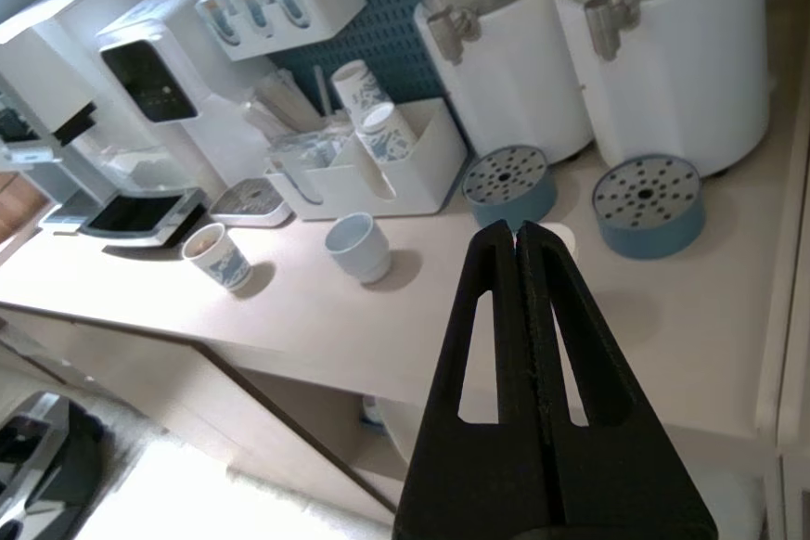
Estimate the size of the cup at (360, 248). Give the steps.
Physical size ~ 9.9 cm
Endpoints: (340, 219), (380, 278)
Size in the image = sqrt((380 - 340)**2 + (278 - 219)**2) = 71 px
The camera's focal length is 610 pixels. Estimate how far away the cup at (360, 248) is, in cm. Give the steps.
Distance from the camera = focal length * physical size / size in the image = 610 * 9.9 / 71 = 85.1 cm
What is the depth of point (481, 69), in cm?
75.6
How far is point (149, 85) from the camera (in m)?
0.93
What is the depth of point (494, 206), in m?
0.78
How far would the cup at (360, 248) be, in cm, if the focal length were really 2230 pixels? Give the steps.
Distance from the camera = focal length * physical size / size in the image = 2230 * 9.9 / 71 = 310.9 cm
